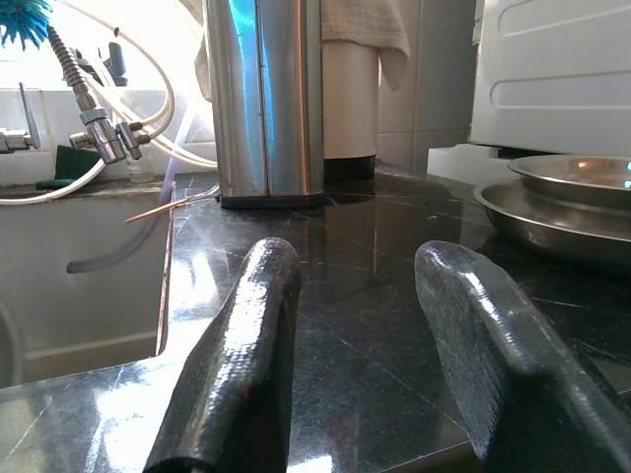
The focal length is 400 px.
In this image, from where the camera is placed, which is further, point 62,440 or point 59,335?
point 59,335

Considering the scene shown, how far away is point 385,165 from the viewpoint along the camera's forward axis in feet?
2.096

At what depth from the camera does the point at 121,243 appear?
54.6cm

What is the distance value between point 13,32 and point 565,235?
466 mm

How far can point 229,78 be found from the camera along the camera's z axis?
36.9cm

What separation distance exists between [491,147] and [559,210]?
30.4 centimetres

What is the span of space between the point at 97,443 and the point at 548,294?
0.224 m

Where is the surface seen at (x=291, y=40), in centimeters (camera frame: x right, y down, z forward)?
(-2.2, -18.3, 35.9)

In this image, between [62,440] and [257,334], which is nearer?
[257,334]

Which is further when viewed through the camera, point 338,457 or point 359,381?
point 359,381

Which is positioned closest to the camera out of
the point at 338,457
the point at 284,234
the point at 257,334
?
the point at 257,334

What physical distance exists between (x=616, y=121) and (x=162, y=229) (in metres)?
0.543

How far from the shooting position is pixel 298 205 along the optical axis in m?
0.406

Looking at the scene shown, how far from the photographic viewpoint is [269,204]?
0.403 metres

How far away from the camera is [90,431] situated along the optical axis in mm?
133

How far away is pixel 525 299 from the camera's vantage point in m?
0.068

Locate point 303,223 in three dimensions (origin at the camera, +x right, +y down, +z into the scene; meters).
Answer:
(-0.011, -0.014, 0.357)

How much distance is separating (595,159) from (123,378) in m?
0.362

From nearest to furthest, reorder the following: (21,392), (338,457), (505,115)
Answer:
(338,457) < (21,392) < (505,115)

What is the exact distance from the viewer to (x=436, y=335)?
9.3cm

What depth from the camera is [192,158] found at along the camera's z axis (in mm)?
528

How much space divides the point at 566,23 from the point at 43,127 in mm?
634

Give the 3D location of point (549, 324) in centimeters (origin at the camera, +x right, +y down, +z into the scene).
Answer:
(3.8, 1.4, 6.3)
